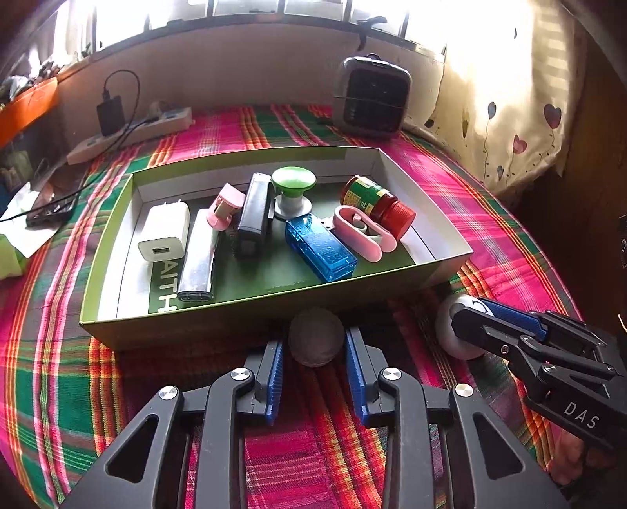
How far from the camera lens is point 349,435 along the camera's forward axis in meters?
0.097

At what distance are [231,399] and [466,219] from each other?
27.9cm

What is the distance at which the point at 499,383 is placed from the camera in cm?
11.6

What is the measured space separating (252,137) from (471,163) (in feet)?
1.563

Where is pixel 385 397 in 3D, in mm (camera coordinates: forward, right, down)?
(71, 25, 44)

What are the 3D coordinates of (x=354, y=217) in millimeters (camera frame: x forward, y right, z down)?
(172, 31, -36)

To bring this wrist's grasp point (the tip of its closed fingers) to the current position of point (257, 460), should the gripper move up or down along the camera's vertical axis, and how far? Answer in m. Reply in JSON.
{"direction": "down", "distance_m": 0.057}

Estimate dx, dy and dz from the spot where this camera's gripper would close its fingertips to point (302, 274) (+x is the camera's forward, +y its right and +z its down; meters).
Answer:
(0.024, -0.006, -0.029)

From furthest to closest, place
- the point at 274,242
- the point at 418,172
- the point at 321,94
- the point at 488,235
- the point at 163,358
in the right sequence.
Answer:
the point at 321,94, the point at 418,172, the point at 488,235, the point at 274,242, the point at 163,358

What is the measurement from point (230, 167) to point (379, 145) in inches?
9.71

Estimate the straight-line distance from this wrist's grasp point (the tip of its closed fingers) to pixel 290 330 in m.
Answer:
0.018

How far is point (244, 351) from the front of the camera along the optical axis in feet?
0.390

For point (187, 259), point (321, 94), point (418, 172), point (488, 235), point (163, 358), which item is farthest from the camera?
point (321, 94)

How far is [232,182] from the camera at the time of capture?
20.0 cm

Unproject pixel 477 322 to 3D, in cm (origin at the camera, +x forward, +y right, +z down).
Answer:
(10.9, 9.1, 3.1)

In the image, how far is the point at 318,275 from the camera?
0.502 ft

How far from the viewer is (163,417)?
0.052 m

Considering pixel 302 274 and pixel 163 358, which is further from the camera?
pixel 302 274

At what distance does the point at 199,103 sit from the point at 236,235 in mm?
442

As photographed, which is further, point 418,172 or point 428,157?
point 428,157

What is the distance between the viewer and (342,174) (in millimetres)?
233

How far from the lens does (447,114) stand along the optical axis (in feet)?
1.451

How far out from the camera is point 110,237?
4.70 inches

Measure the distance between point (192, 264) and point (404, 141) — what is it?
408 mm

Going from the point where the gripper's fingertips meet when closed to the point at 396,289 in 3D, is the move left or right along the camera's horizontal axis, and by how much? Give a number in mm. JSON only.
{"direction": "right", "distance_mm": 50}

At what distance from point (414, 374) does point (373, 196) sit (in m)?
0.125

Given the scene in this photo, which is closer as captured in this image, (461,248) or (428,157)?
(461,248)
